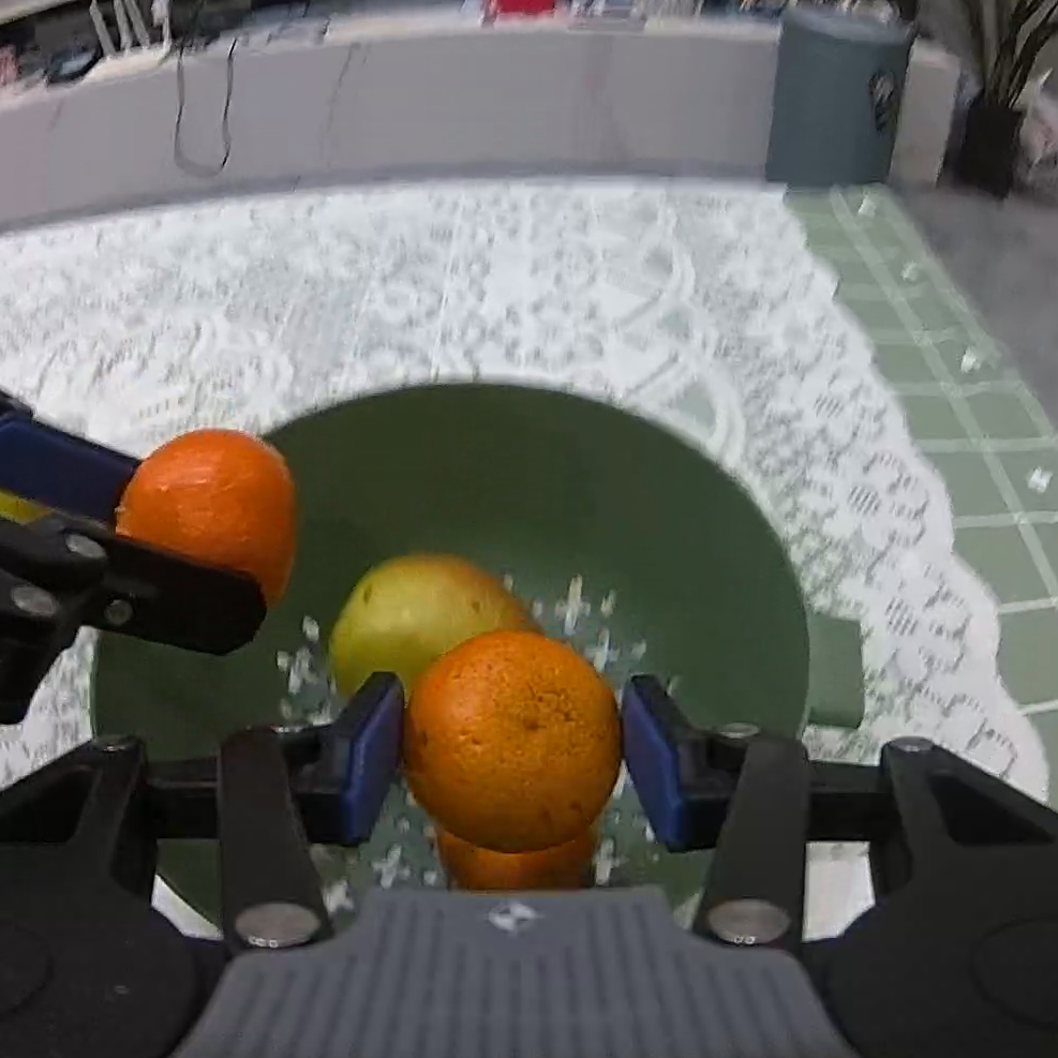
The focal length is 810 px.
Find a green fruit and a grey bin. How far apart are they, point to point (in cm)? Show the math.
Green fruit: pixel (411, 610), depth ≈ 23.7 cm
Grey bin: pixel (839, 63), depth ≈ 115.6 cm
Difference across the image ≈ 98.5 cm
Depth difference = 115.6 - 23.7 = 91.9 cm
Total distance = sqrt(difference across the image^2 + depth difference^2) = sqrt(98.5^2 + 91.9^2) = 134.7 cm
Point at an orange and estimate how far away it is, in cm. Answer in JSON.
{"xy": [512, 735], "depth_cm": 13.4}
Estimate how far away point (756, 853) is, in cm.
6.8
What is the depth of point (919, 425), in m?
0.372
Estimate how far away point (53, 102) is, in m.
1.402
